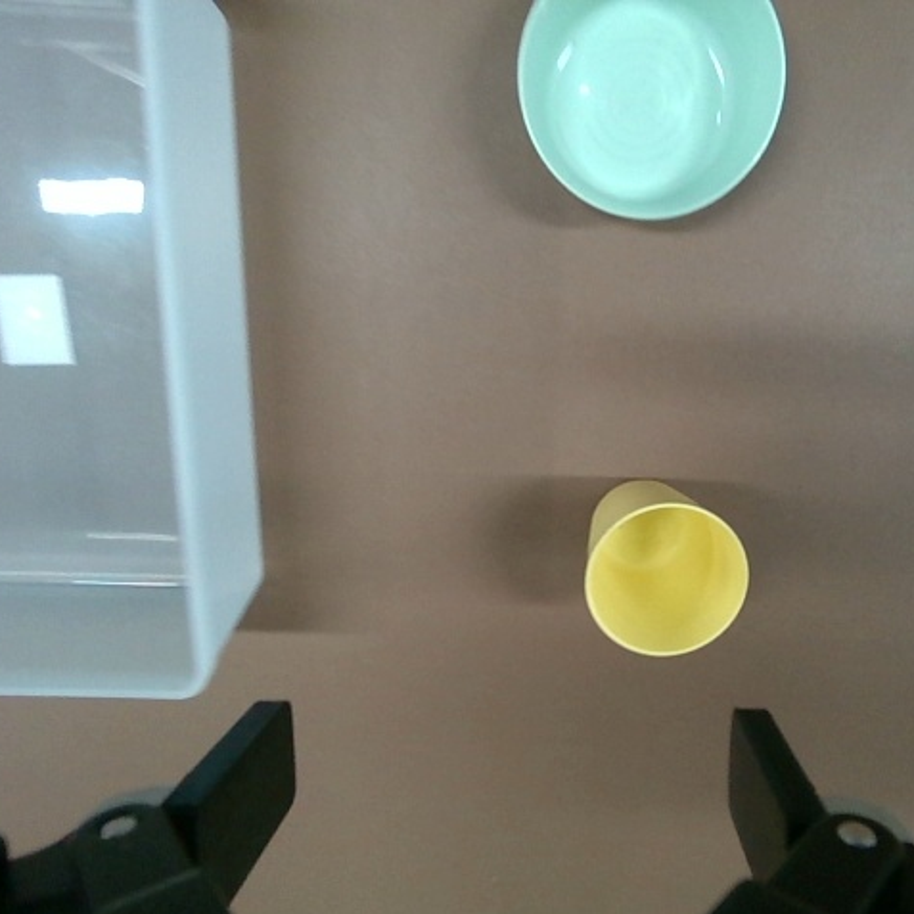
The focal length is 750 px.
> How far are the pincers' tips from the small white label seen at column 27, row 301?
37.5 cm
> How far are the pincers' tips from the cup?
25.4 cm
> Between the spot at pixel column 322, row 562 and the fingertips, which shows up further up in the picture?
the spot at pixel column 322, row 562
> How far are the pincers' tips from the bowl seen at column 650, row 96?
32.8 cm
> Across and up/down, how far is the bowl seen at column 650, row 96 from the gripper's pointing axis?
5.5 cm to the right; 22.9 cm up
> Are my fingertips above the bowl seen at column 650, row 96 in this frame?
no
